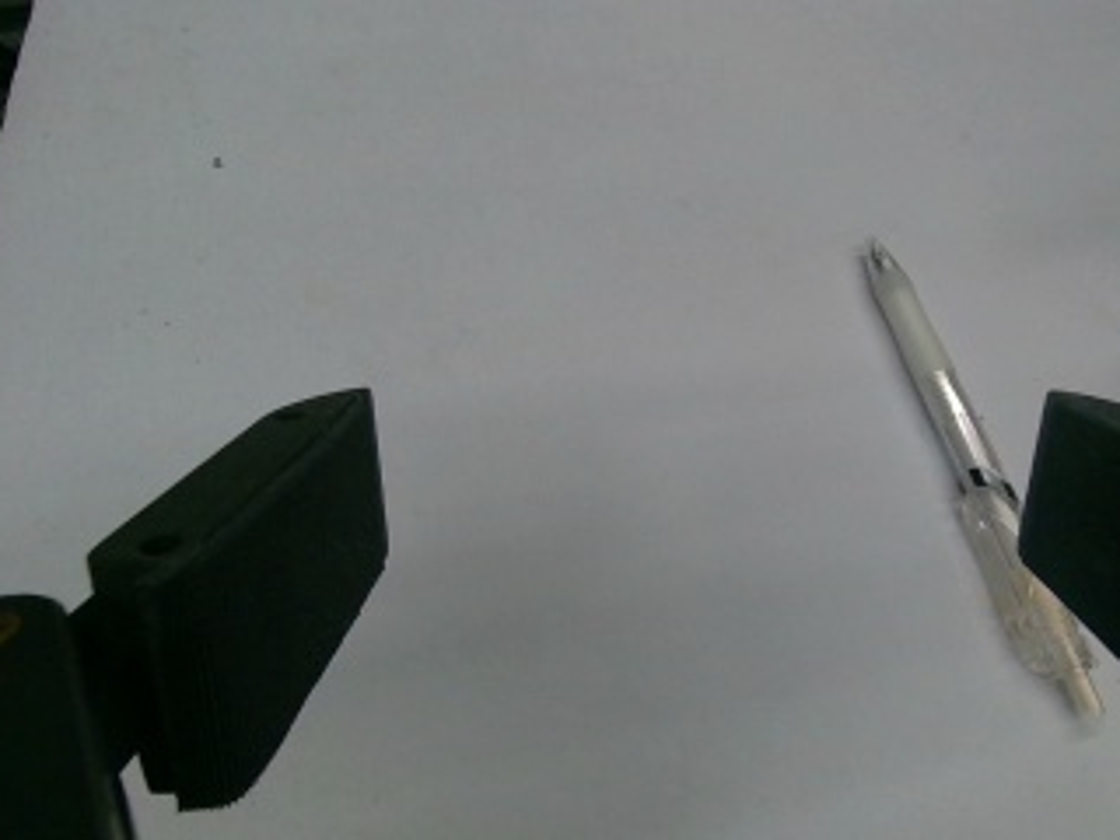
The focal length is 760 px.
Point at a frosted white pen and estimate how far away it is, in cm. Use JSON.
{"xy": [1044, 635], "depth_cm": 18.8}
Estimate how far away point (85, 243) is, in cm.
20.9
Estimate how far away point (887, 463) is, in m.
0.21
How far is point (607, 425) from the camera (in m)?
0.21
